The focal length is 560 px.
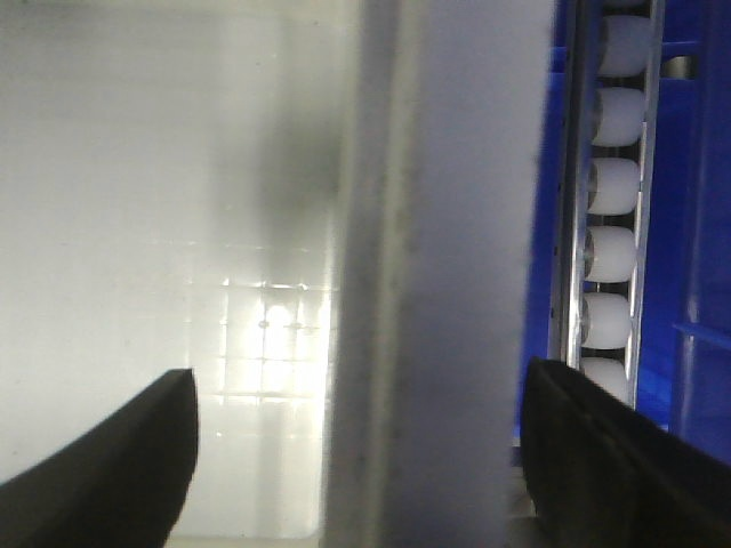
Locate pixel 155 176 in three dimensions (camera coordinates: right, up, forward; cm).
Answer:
(-10.2, 3.8, 27.8)

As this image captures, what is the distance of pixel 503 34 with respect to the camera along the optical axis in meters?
0.065

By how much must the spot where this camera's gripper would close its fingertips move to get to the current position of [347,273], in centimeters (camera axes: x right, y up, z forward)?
(-0.3, 2.7, -2.5)

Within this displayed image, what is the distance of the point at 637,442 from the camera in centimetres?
9.2

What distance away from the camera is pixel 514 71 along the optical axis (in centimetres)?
6.6

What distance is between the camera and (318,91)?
27.9cm

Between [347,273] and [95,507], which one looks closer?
[95,507]

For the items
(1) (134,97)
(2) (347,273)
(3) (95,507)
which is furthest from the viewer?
(1) (134,97)

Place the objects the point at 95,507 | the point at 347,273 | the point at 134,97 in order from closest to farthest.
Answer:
the point at 95,507
the point at 347,273
the point at 134,97

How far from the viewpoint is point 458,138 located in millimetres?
67

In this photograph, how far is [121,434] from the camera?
8.6 centimetres

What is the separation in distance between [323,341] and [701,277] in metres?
0.191

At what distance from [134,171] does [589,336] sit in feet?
0.814

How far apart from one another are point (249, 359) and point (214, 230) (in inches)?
2.61

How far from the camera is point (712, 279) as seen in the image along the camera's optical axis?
11.05 inches

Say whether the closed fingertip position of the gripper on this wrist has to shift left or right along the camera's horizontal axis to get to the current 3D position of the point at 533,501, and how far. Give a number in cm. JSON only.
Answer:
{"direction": "right", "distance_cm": 3.4}

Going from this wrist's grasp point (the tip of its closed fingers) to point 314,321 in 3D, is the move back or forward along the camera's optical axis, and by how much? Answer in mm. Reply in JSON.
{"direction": "forward", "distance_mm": 163}

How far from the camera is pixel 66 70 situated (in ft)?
0.908

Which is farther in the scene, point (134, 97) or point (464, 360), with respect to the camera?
point (134, 97)

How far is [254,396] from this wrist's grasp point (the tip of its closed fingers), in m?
0.176

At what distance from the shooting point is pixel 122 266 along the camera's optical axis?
27.8 centimetres

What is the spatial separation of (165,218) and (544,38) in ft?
0.798

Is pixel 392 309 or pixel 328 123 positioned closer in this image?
pixel 392 309

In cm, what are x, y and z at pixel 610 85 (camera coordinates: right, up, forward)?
(12.9, 8.9, 30.1)

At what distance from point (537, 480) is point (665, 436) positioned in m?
0.029

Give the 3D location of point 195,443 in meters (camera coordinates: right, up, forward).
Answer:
(-0.034, -0.038, 0.114)

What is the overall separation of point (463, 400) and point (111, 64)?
270 millimetres
